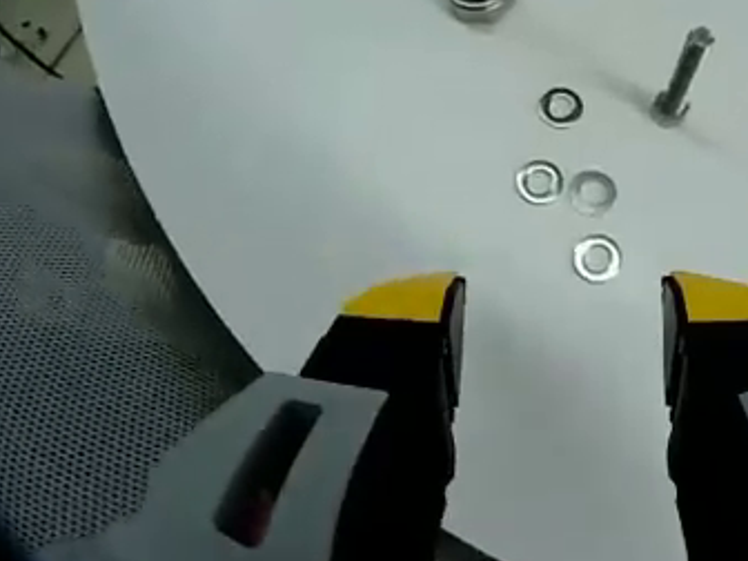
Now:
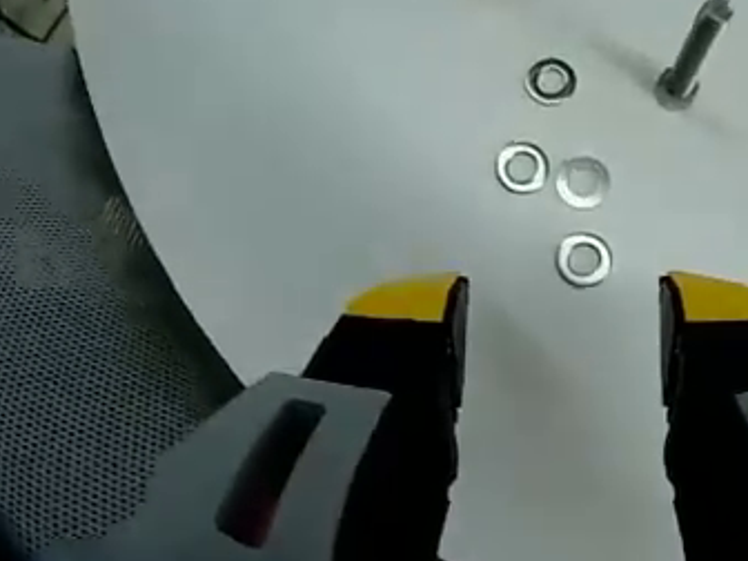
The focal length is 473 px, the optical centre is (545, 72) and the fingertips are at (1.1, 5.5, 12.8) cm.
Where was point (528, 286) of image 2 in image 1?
[546, 285]
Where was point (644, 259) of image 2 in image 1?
[650, 258]
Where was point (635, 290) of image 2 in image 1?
[643, 287]
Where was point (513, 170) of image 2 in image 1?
[531, 185]
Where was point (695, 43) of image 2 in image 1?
[684, 67]
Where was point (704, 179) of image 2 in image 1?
[699, 186]
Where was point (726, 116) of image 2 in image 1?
[717, 132]
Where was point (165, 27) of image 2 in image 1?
[191, 69]
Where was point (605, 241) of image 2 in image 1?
[616, 242]
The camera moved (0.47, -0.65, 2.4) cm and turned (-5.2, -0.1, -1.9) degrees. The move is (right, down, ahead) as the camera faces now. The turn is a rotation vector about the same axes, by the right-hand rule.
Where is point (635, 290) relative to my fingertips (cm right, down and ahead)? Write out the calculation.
In image 1: (643, 287)
Lens distortion: significant, but it mostly cancels in the depth
With the camera's turn undone = (643, 287) rotated by (5.2, 0.1, 1.9) degrees = (634, 240)
Parallax in y = 240 - 290 = -50 px
Pixels from centre = 240 - 72 = 168 px
Depth = (focal length * move down - pixels from centre * move ahead) / parallax = (473 * (-0.65) - 168 * 2.4) / (-50) = (-307.45 - 403.2) / (-50) = -710.65 / (-50) = 14.2 cm
Right of the camera ~ 3.0 cm
Down from the camera ~ 7.2 cm
From the fingertips = (right, down, depth) - fingertips = (3.0, 7.2, 14.2) - (1.1, 5.5, 12.8) = (1.9, 1.7, 1.4) cm
Is that point where the fingertips would close? maybe
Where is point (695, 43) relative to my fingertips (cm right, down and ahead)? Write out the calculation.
In image 1: (684, 67)
Lens distortion: small
With the camera's turn undone = (684, 67) rotated by (5.2, 0.1, 1.9) degrees = (686, 29)
Parallax in y = 29 - 43 = -14 px
Pixels from centre = 29 - 72 = -43 px
Depth = (focal length * move down - pixels from centre * move ahead) / parallax = (473 * (-0.65) - (-43) * 2.4) / (-14) = (-307.45 - (-103.2)) / (-14) = -204.25 / (-14) = 14.6 cm
Right of the camera ~ 4.8 cm
Down from the camera ~ -0.9 cm
From the fingertips = (right, down, depth) - fingertips = (4.8, -0.9, 14.6) - (1.1, 5.5, 12.8) = (3.7, -6.4, 1.8) cm
Is that point where the fingertips would close? no
